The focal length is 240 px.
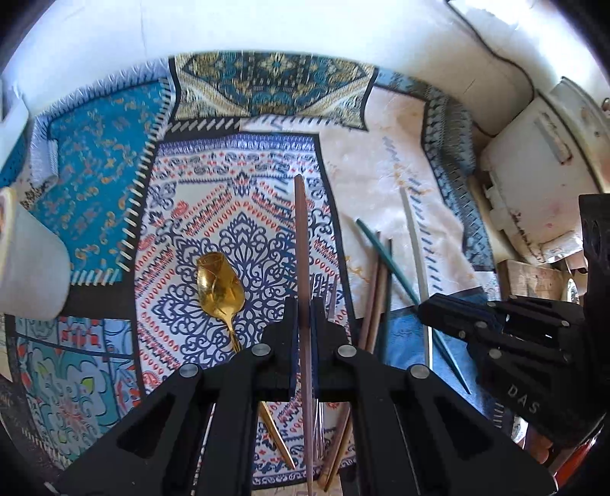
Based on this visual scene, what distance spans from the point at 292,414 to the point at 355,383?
4.53 inches

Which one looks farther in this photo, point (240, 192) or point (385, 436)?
point (240, 192)

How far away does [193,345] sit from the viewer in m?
0.144

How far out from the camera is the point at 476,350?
9.3 centimetres

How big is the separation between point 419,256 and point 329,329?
16.4 centimetres

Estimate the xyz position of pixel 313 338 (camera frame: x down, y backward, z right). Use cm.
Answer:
(3.7, -9.0, 0.3)

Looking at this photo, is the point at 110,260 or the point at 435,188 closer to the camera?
the point at 110,260

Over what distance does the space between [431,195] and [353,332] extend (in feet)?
0.612

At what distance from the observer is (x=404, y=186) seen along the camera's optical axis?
24.1cm

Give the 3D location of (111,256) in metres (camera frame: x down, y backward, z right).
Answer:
(0.009, -0.147, -0.163)

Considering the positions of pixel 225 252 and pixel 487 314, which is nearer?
pixel 487 314

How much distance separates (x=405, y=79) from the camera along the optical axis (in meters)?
0.233

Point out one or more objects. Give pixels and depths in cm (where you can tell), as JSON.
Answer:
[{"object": "brown chopstick", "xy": [301, 236], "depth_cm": 13.6}, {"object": "white appliance", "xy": [545, 160]}, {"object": "gold spoon", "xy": [219, 282], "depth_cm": 15.0}]

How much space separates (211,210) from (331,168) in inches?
4.88

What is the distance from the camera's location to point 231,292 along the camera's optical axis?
15.3cm

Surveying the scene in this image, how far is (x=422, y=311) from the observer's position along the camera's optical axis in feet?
0.462

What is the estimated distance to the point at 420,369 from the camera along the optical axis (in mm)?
66

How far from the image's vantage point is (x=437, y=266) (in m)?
0.221
